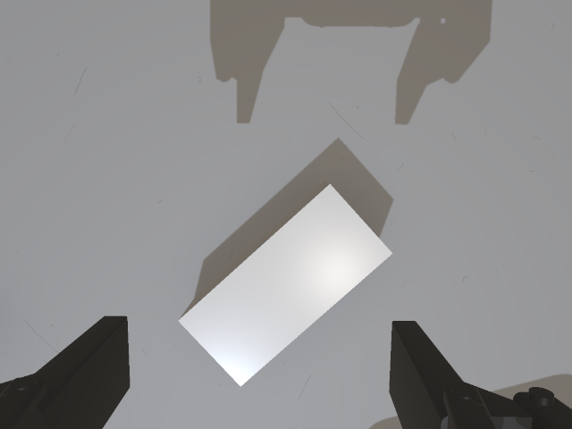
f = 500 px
How much should the end effector move right or left, up or down, and forward or back to get to the spot at pixel (553, 80)? Use mm. Answer in a sentence.
=> Shift 157 mm right, 95 mm up and 157 mm forward.
How far vertically does the spot at pixel (382, 167) sit from the gripper's forward line, in the gripper's own frame? Use mm. Tell me briefly.
=> 46 mm up.
How much farther forward along the approach axis is the block than the fingertips? Use mm. Tell me briefly.
=> Roughly 108 mm.
